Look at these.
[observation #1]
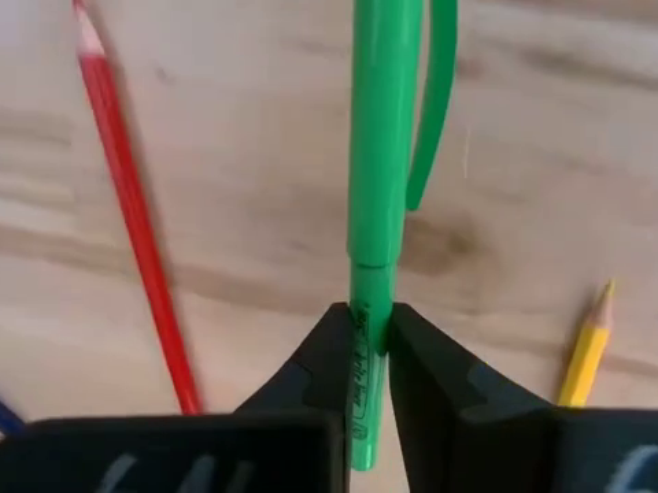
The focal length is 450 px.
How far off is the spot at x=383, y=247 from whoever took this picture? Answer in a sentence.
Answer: In camera coordinates, the spot at x=383, y=247 has a depth of 9.1 cm.
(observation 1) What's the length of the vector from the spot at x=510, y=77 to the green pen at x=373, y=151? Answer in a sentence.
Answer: The distance from the spot at x=510, y=77 to the green pen at x=373, y=151 is 5.2 cm.
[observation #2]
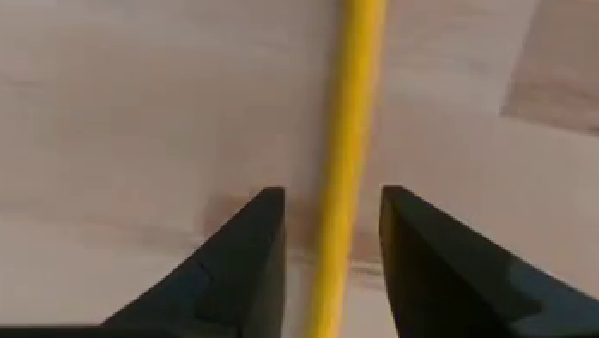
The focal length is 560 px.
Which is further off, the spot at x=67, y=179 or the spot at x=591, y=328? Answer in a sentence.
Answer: Checking the spot at x=67, y=179 against the spot at x=591, y=328, the farther from the camera turns out to be the spot at x=67, y=179.
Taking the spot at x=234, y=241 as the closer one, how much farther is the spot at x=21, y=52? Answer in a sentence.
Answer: In this image, the spot at x=21, y=52 is behind the spot at x=234, y=241 by roughly 3.8 cm.
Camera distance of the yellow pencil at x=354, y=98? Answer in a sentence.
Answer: Relative to the camera, the yellow pencil at x=354, y=98 sits at a depth of 12.4 cm.
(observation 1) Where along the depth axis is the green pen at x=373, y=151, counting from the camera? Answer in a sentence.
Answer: Looking through the camera, the green pen at x=373, y=151 is about 8.2 cm away.
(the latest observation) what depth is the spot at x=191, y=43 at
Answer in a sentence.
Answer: The distance from the camera to the spot at x=191, y=43 is 12.1 cm.
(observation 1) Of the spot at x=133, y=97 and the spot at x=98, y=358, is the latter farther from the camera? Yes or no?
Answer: Yes.
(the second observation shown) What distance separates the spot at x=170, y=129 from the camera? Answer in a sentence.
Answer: In camera coordinates, the spot at x=170, y=129 has a depth of 12.8 cm.
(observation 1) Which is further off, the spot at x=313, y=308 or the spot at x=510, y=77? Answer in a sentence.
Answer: Comparing the spot at x=510, y=77 and the spot at x=313, y=308, the more distant object is the spot at x=313, y=308.
